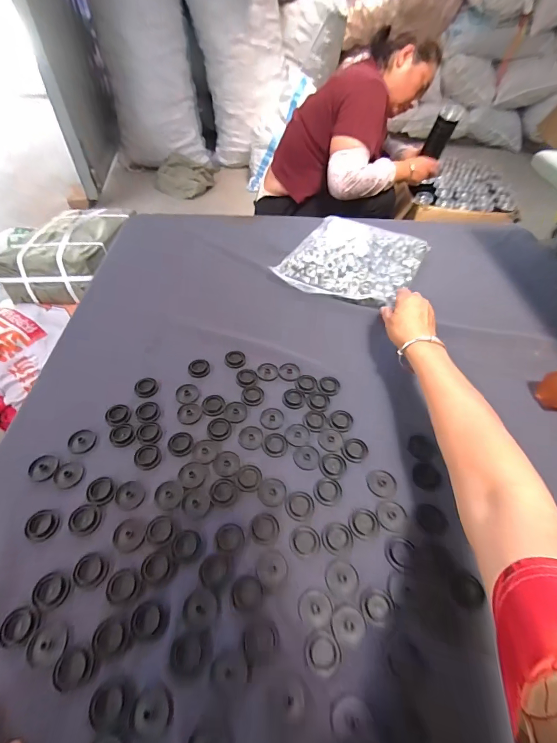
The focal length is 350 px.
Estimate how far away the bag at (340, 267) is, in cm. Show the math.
Endpoints: (270, 270), (428, 246)
Real span ~ 32.4 cm
Span in the image = sqrt((428 - 270)**2 + (270 - 246)**2) = 160 px
Distance from the camera = focal length * real span / span in the image = 350 * 32.4 / 160 = 70.9 cm
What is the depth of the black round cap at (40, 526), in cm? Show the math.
Endpoints: (25, 526), (59, 526)
Real span ~ 3.8 cm
Span in the image = 59 - 25 = 34 px
Distance from the camera = focal length * real span / span in the image = 350 * 3.8 / 34 = 39.1 cm
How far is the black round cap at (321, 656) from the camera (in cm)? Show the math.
Endpoints: (323, 630), (323, 677)
Real span ~ 4.3 cm
Span in the image = 677 - 630 = 47 px
Distance from the camera = focal length * real span / span in the image = 350 * 4.3 / 47 = 32.0 cm
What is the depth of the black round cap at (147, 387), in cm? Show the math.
Endpoints: (134, 387), (158, 387)
Real span ~ 3.6 cm
Span in the image = 158 - 134 = 24 px
Distance from the camera = focal length * real span / span in the image = 350 * 3.6 / 24 = 52.5 cm
